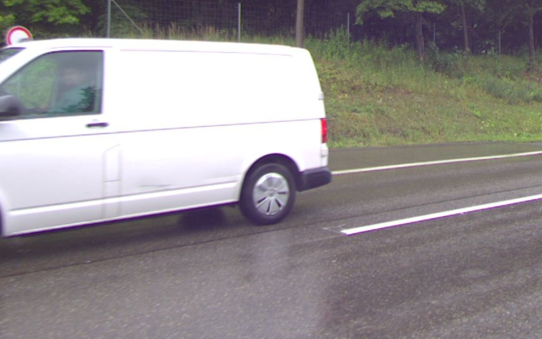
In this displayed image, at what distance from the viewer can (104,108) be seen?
6.16 m

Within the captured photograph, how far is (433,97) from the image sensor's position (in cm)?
1980

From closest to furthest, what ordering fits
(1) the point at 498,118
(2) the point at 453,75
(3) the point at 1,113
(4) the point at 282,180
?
1. (3) the point at 1,113
2. (4) the point at 282,180
3. (1) the point at 498,118
4. (2) the point at 453,75

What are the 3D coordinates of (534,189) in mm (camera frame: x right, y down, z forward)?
(3745, 309, 8686)

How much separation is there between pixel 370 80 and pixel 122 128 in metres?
13.9

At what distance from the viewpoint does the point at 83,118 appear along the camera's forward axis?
236 inches

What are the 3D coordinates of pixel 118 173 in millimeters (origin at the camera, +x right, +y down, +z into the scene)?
(-1374, 15, 6166)

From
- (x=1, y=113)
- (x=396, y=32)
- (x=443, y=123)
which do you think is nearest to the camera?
(x=1, y=113)

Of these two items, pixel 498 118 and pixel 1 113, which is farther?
pixel 498 118

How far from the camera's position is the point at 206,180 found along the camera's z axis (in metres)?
6.63

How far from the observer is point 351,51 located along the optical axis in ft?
75.3

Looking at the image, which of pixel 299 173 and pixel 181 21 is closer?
pixel 299 173

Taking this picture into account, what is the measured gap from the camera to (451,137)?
17210 mm

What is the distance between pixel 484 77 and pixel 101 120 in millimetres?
19432

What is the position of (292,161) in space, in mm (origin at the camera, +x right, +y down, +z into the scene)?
(250, -89, 7133)

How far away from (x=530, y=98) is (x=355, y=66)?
7.59 m

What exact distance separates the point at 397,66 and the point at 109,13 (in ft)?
32.5

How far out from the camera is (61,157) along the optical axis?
5893mm

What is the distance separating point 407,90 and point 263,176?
1351 cm

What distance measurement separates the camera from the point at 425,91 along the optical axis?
20.0 metres

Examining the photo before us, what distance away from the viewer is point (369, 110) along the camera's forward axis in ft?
57.3

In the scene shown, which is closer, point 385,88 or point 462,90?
point 385,88

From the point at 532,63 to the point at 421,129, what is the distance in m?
13.5
